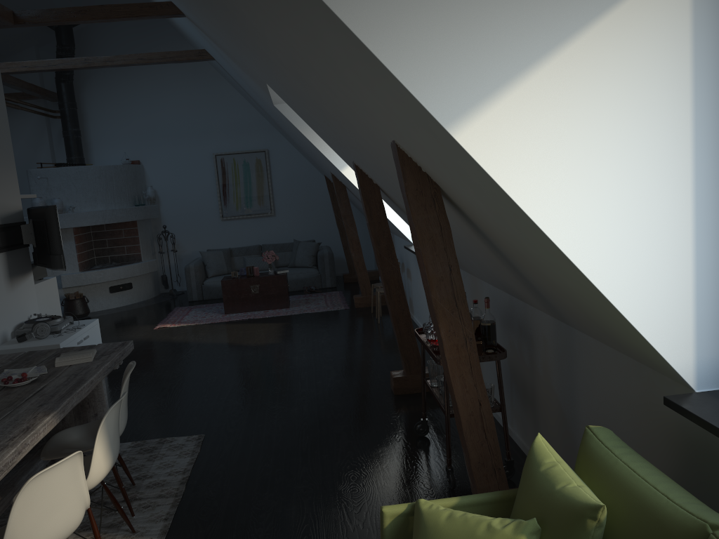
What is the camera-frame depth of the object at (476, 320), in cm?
366.1
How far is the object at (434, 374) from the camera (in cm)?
390.5
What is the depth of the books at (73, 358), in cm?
378.7
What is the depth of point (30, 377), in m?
3.37
